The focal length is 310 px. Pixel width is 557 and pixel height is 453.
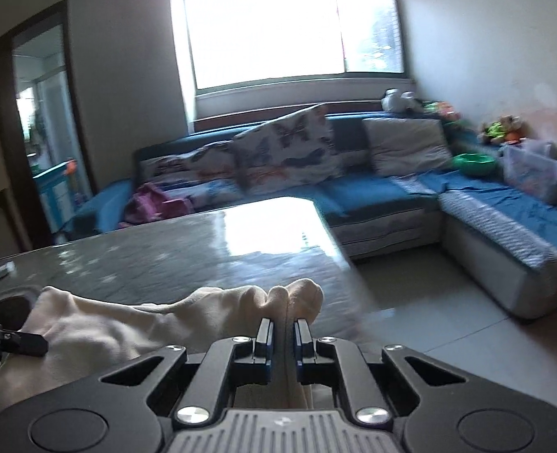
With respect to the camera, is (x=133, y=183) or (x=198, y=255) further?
(x=133, y=183)

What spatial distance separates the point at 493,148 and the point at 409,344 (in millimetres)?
1415

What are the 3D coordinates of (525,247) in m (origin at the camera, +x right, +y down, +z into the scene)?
(0.968, 0.057, 0.908)

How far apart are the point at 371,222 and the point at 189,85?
1.721 meters

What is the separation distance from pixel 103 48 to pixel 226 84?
1.195 metres

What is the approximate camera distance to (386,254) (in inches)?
63.67

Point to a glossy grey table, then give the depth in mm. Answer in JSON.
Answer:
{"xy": [184, 251], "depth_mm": 485}

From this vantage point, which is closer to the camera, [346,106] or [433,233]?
[433,233]

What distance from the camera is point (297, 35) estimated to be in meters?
2.443

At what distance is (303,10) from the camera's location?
7.669 ft

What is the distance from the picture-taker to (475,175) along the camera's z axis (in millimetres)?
1579

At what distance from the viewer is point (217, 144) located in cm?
183.6

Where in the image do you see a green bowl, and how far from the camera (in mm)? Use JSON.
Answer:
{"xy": [474, 163], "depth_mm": 1551}

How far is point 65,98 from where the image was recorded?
3.262 m

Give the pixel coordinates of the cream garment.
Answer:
(126, 325)

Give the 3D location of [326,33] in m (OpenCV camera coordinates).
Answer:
(0.443, -1.834, 2.458)

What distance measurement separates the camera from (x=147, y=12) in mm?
1568

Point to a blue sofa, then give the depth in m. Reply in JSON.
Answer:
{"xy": [365, 193], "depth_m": 1.572}

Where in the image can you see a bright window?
[266, 29]

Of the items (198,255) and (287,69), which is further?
(287,69)

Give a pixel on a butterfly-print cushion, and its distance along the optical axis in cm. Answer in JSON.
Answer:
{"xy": [287, 148], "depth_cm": 185.1}

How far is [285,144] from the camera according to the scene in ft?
6.066

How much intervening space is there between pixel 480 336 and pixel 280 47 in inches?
105.73
